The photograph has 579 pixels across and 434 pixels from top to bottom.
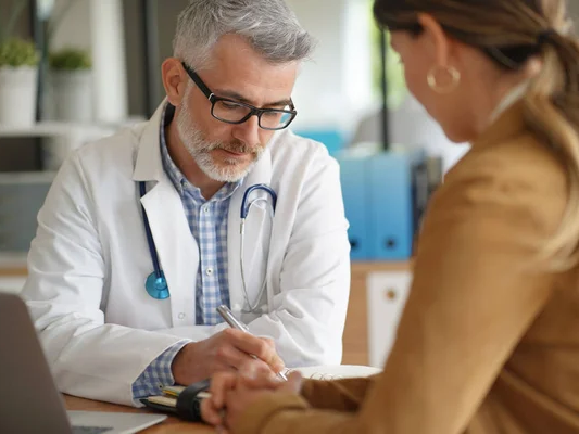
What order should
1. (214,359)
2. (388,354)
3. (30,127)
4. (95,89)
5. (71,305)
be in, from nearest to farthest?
1. (388,354)
2. (214,359)
3. (71,305)
4. (30,127)
5. (95,89)

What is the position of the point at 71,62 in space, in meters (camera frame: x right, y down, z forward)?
(-0.85, -0.61, 3.51)

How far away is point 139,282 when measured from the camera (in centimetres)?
183

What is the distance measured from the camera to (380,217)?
3.23m

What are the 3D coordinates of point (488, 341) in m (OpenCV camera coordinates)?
(0.18, 0.12, 0.83)

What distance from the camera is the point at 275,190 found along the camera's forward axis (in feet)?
6.36

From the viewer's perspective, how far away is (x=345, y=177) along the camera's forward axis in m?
3.21

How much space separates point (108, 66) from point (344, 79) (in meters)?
2.68

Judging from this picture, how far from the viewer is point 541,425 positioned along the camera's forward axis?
92 centimetres

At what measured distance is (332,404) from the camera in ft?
3.77

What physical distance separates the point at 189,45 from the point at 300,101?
180 inches

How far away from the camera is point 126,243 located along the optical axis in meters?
1.84

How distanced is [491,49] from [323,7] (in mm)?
5556

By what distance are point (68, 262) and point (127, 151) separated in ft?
0.95

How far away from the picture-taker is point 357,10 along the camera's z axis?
668cm

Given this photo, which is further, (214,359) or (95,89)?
(95,89)

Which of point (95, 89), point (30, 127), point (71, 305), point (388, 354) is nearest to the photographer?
point (388, 354)

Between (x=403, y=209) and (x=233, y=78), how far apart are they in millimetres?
1546

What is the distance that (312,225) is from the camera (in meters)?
1.89

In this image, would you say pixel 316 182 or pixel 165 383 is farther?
pixel 316 182

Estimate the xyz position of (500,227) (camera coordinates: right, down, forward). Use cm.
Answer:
(19, 1, 82)

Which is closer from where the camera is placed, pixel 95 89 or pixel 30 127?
pixel 30 127

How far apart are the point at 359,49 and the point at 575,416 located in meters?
5.87
